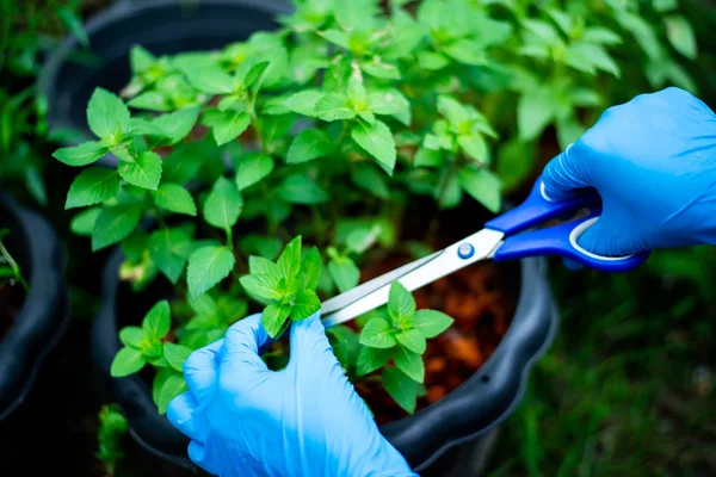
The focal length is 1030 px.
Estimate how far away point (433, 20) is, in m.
0.71
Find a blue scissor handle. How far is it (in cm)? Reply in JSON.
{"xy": [556, 234], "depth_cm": 63.0}
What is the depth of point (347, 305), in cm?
63.8
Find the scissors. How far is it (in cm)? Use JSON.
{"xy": [495, 248], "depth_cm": 63.8}
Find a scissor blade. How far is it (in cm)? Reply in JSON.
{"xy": [414, 277], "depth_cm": 63.6}
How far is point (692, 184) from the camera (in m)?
0.57
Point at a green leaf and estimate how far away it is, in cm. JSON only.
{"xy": [376, 142], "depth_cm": 62.4}
